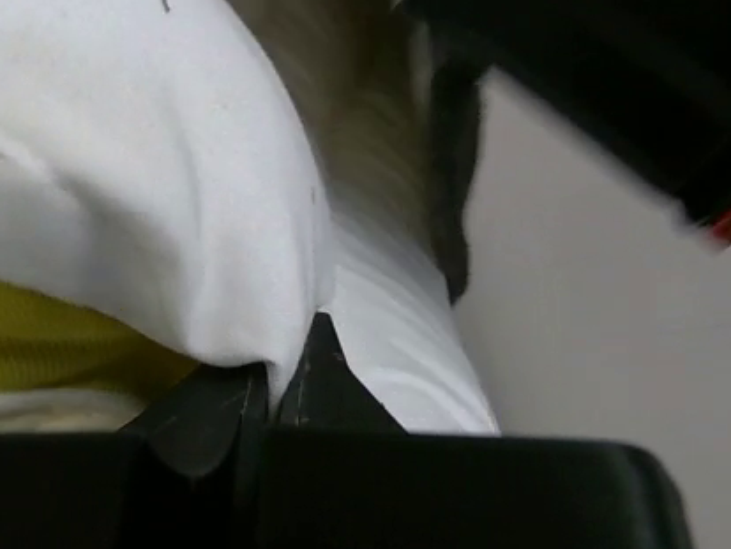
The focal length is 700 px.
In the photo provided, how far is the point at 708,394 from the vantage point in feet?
2.611

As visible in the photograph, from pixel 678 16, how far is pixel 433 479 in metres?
0.146

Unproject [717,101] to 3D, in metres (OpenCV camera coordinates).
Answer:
(0.076, -0.038, 0.154)

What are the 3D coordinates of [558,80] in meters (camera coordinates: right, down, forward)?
(0.044, -0.045, 0.161)

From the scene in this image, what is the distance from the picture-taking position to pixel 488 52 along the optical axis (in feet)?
0.530

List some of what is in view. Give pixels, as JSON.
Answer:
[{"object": "pillow", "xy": [20, 82]}]

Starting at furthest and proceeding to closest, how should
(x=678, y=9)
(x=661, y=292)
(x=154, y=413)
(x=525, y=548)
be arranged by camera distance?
(x=661, y=292) → (x=678, y=9) → (x=154, y=413) → (x=525, y=548)

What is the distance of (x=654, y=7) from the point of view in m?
0.148

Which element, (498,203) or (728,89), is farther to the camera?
(498,203)

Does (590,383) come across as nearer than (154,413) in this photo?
No

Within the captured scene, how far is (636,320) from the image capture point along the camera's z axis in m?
0.850

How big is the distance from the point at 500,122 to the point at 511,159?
5.8 centimetres

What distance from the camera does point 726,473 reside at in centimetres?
78.0

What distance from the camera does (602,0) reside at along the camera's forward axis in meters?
0.150

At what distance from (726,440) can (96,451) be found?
2.834 ft

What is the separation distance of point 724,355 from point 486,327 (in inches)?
11.62

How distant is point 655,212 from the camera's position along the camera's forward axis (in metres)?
0.846

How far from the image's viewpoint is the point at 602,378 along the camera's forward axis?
871 mm
